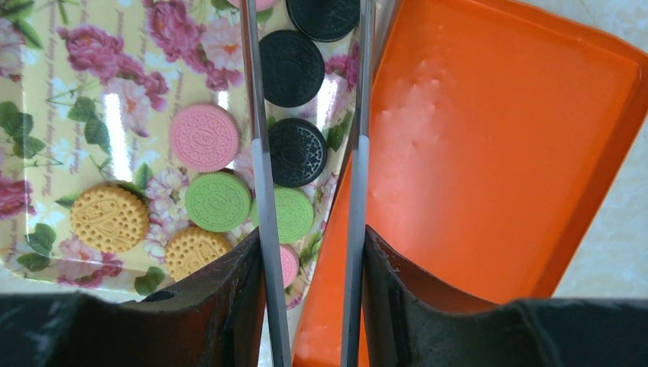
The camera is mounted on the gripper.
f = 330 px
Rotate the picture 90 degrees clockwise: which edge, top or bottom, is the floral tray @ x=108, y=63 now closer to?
Top
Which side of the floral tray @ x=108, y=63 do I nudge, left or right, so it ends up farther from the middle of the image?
Right
